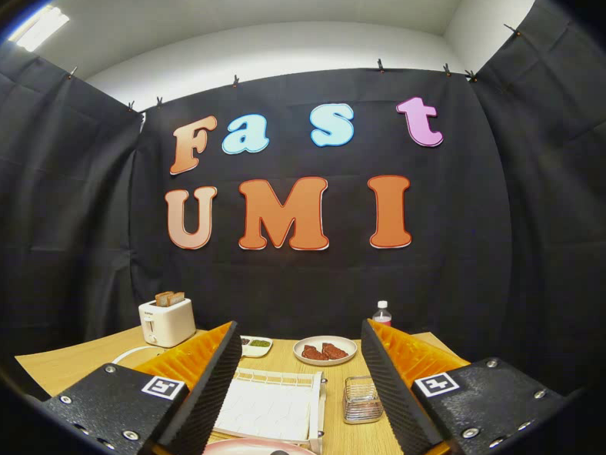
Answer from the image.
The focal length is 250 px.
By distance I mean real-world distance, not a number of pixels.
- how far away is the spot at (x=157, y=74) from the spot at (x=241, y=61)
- 0.718m
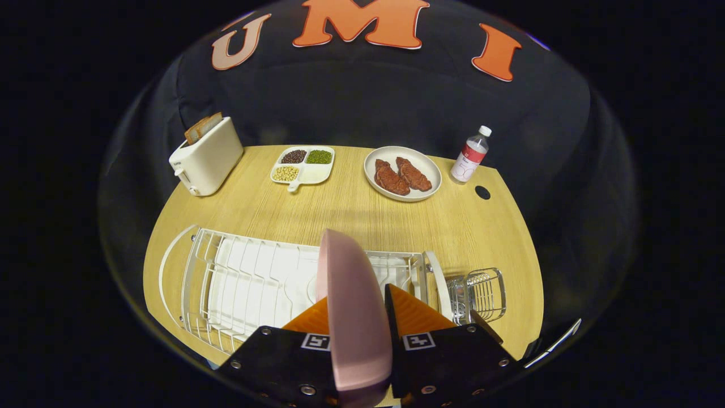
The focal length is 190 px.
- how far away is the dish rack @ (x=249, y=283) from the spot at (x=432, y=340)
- 0.294m
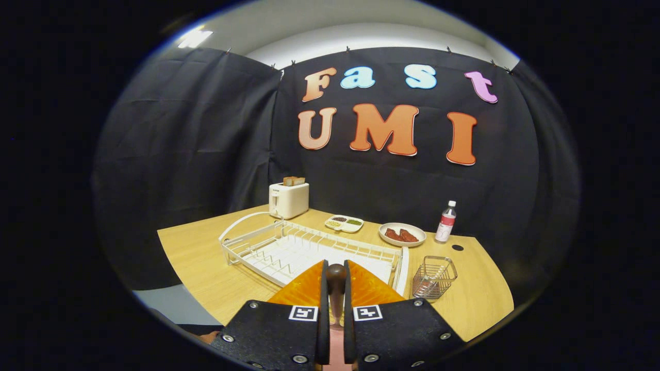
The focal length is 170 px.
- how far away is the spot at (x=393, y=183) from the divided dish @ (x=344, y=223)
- 0.323m
